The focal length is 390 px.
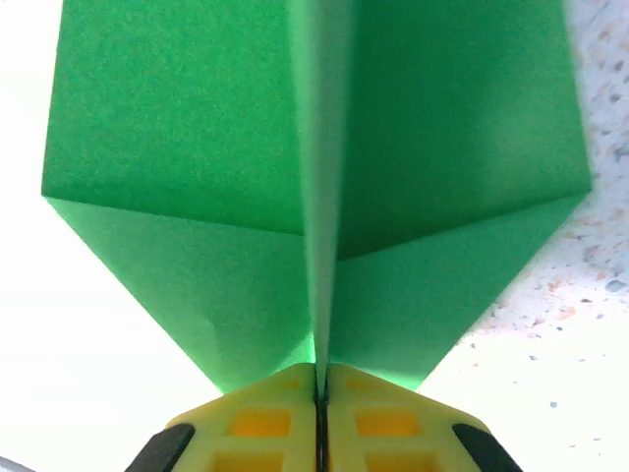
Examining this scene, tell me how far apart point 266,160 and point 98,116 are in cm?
2.9

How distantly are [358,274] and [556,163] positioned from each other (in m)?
0.050

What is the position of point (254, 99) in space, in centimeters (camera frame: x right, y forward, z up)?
(-1.2, 7.2, 2.6)

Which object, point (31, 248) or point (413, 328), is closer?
point (413, 328)

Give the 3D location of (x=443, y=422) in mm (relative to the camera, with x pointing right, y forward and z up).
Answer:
(21, 63, -30)

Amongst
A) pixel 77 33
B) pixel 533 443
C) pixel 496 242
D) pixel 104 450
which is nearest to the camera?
pixel 77 33

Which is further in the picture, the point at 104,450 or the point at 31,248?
the point at 104,450

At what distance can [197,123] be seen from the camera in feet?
0.227

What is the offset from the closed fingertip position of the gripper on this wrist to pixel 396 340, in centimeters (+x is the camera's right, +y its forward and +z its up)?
(2.0, 1.0, 0.8)

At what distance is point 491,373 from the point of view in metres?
0.108

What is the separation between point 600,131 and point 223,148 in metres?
0.077

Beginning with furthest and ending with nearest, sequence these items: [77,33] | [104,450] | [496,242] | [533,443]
[104,450] → [533,443] → [496,242] → [77,33]

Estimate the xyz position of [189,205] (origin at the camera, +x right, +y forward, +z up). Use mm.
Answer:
(-24, 72, 7)

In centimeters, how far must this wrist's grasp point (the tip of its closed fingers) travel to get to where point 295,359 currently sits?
1.1

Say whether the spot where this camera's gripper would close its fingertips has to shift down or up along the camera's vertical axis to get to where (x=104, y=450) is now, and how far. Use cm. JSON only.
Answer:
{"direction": "down", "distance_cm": 5.5}

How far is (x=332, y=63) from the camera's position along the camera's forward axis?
0.075m

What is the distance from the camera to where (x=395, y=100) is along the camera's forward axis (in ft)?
0.260

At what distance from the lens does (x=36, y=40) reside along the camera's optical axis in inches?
3.75

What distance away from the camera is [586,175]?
0.083m

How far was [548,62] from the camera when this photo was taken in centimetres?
7.6

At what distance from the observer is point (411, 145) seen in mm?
82

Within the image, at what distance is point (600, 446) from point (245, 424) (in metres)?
0.108

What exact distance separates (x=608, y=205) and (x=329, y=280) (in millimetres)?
64

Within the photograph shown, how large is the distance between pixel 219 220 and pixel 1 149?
0.084 metres

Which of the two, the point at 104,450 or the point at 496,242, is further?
the point at 104,450

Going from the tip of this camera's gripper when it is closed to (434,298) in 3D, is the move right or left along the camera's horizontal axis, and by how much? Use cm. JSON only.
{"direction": "right", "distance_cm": 2.9}

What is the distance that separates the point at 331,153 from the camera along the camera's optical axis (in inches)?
3.15
